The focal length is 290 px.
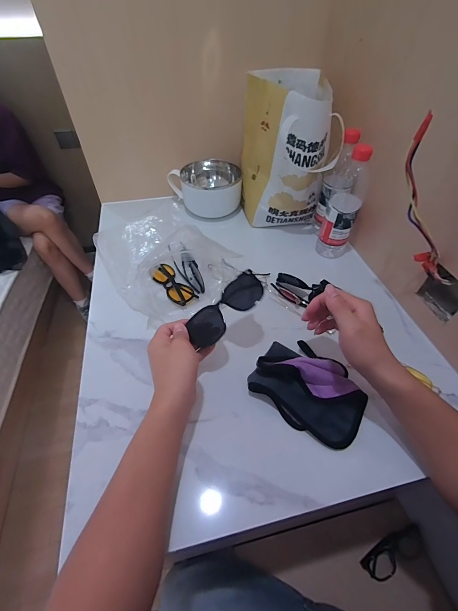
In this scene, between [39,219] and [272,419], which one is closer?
[272,419]

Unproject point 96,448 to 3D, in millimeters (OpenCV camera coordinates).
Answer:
(-179, 192, 388)

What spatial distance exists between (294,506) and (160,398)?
20.9 cm

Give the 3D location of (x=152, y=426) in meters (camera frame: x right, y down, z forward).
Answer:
(-0.083, 0.132, 0.313)

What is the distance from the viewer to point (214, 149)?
78.2cm

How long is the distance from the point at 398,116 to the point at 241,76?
15.03 inches

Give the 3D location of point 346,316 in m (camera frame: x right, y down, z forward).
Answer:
(0.141, 0.014, 0.345)

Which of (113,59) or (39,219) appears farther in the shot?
(39,219)

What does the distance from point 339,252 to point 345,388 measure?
1.201ft

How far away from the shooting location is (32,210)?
1338mm

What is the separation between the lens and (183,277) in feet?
1.983

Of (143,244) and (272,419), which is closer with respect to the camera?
(272,419)

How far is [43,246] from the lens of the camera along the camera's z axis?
55.72 inches

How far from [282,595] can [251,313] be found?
0.516 meters

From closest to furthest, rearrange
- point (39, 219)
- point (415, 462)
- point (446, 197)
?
point (415, 462), point (446, 197), point (39, 219)

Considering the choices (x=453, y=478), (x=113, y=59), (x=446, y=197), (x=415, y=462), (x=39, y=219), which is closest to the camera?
(x=453, y=478)

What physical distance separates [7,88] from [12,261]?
1008mm

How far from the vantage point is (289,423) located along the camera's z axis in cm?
40.7

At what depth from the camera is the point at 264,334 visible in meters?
0.517

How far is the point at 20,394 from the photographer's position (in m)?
1.309

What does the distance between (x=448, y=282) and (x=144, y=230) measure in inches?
23.73

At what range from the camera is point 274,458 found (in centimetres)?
38.5

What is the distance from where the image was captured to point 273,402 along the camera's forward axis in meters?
0.429
